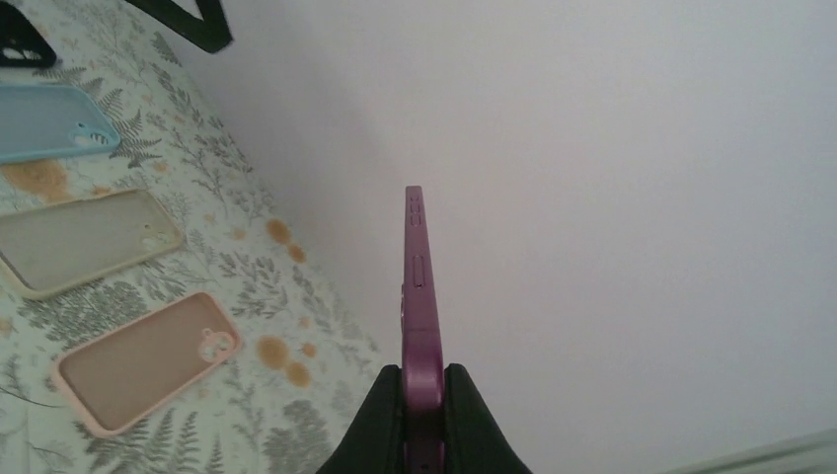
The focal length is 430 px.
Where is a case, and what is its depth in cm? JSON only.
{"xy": [129, 370], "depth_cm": 35.9}
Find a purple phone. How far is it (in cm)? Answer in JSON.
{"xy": [422, 370], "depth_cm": 8.2}
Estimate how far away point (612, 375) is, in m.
0.524
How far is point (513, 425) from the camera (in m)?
0.593
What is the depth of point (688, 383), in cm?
49.6
